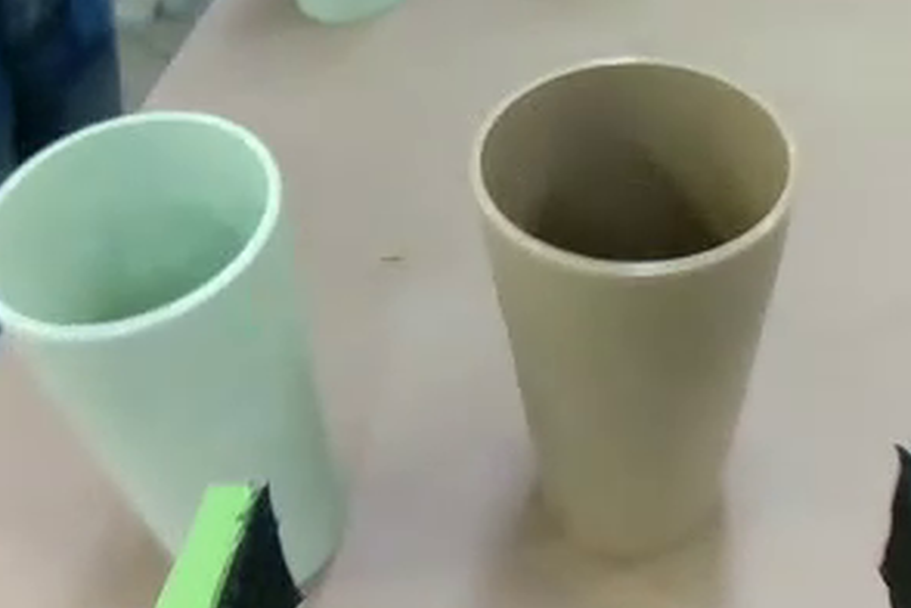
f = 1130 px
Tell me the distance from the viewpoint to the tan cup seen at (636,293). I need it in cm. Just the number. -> 26.8
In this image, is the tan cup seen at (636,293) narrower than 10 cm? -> yes
